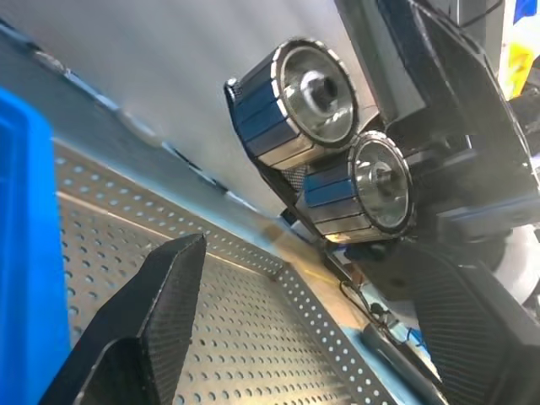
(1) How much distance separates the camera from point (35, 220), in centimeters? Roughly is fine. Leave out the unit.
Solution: 14
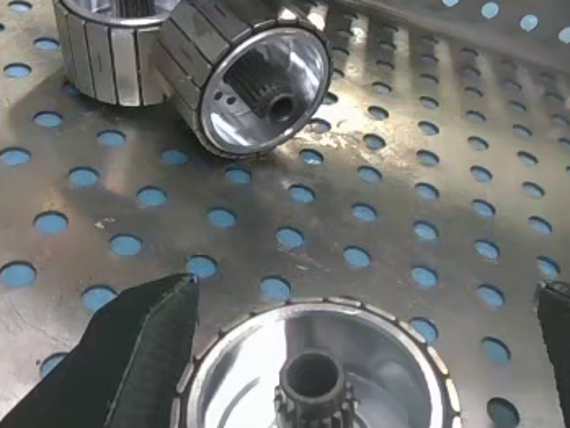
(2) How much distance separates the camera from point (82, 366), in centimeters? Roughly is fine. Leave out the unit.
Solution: 7
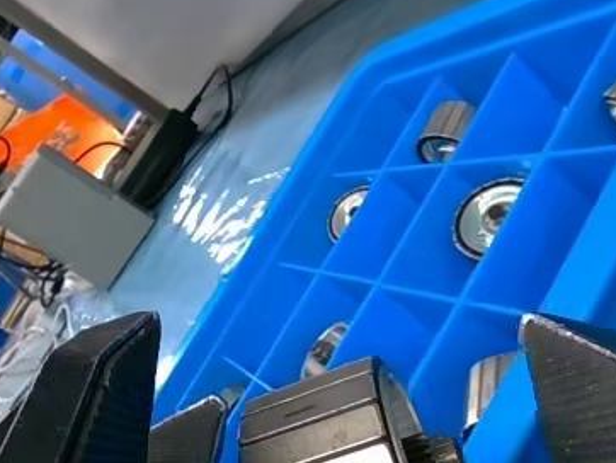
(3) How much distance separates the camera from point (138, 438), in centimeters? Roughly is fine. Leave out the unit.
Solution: 9
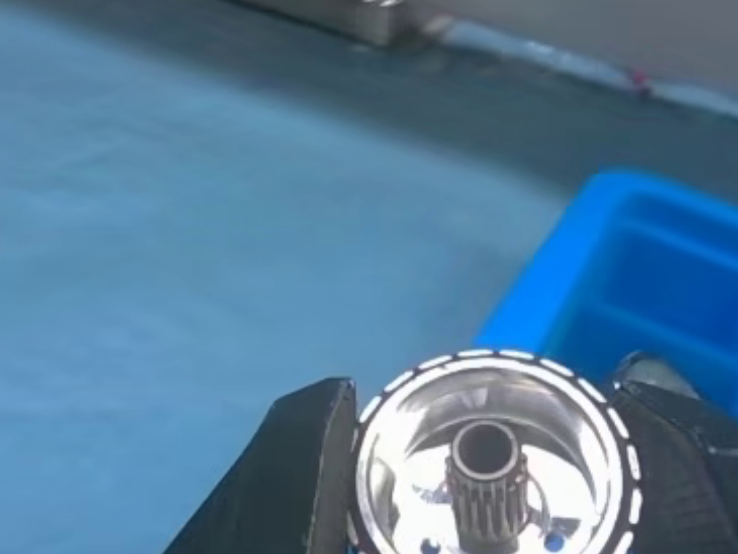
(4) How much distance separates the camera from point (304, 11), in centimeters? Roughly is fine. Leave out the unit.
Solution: 55
